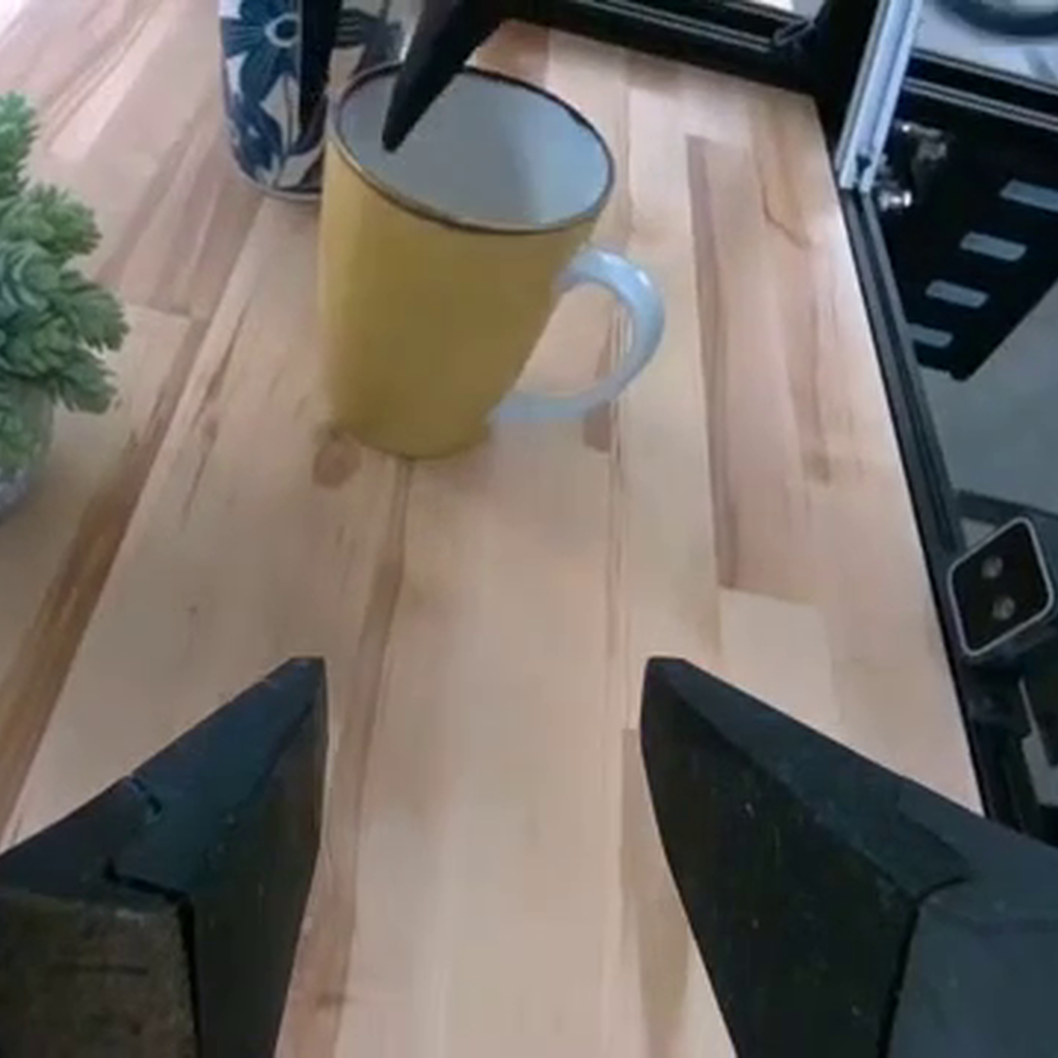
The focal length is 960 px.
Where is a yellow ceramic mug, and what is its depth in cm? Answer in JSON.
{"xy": [436, 318], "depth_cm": 31.6}
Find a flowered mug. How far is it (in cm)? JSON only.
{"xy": [277, 72], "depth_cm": 40.8}
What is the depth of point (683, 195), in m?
0.537
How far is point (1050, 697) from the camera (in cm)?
33.0
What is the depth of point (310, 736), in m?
0.091
